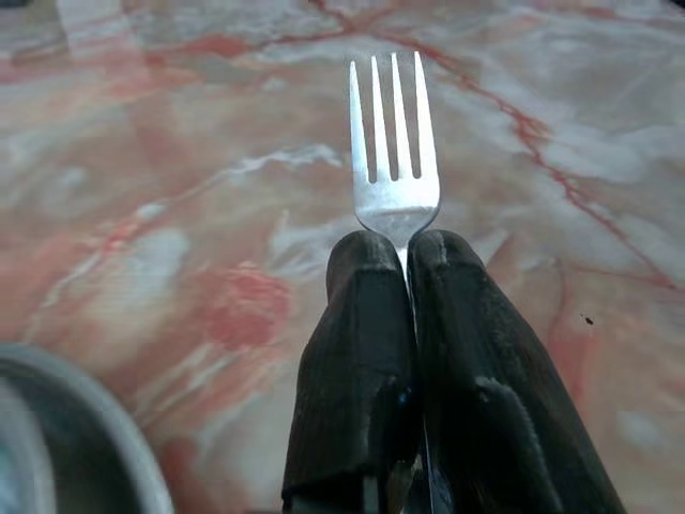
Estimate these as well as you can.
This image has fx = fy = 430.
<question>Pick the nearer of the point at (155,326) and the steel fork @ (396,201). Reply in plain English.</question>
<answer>The nearer one is the steel fork @ (396,201).</answer>
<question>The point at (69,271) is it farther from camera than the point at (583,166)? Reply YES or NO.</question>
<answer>NO</answer>
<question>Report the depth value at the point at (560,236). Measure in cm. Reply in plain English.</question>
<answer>19.9cm or so.</answer>
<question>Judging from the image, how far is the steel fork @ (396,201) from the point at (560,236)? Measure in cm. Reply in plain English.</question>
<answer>It's about 12.2cm.</answer>
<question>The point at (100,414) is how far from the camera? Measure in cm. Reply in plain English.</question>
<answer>It's roughly 11.3cm from the lens.</answer>
